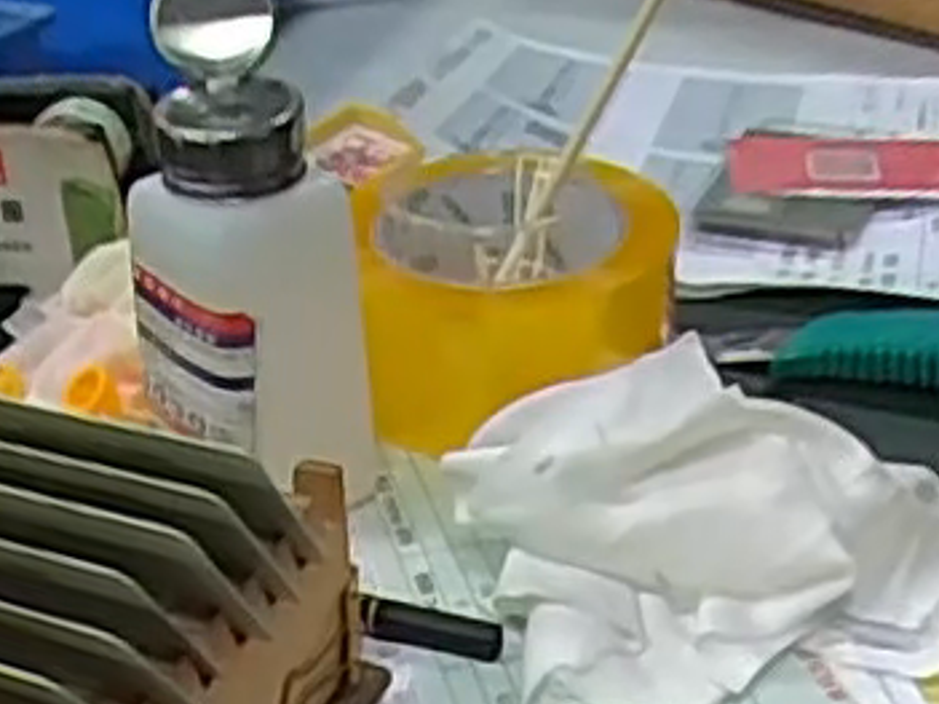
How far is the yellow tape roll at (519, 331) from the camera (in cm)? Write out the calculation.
Opposite edges: (360, 300), (672, 300)
True size ≈ 10.2 cm
Size in pixels = 672 − 360 = 312 px
Focal length ≈ 1610 px
Depth = focal length × true size / size in pixels = 1610 × 10.2 / 312 = 52.6 cm
